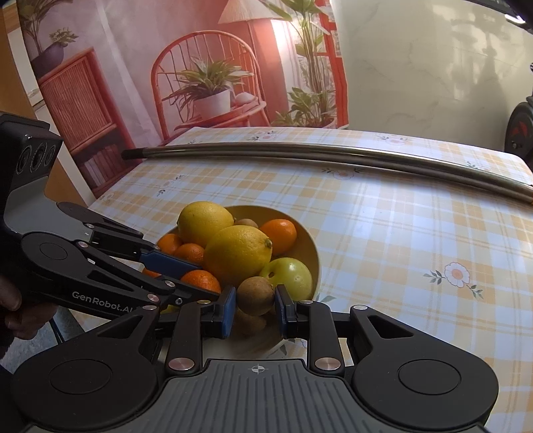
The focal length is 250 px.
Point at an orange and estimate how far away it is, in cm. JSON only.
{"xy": [280, 232], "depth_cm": 23.8}
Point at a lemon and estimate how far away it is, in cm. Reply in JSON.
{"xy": [236, 254], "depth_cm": 21.4}
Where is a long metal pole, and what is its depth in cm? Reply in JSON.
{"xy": [435, 169], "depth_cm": 27.6}
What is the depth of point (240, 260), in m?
0.21
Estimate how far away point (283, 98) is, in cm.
92.0
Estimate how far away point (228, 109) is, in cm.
82.1
